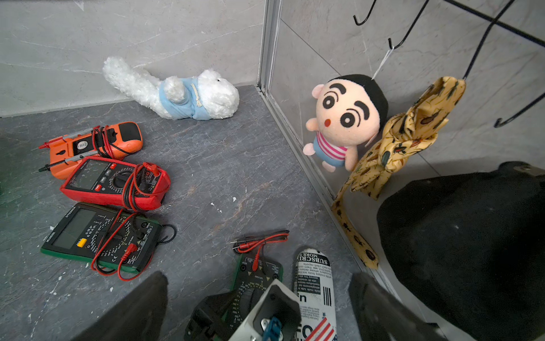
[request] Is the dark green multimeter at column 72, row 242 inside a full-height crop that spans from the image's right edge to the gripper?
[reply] no
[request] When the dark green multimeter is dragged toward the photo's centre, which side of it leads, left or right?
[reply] right
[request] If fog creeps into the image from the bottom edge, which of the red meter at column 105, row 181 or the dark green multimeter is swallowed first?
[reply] the dark green multimeter
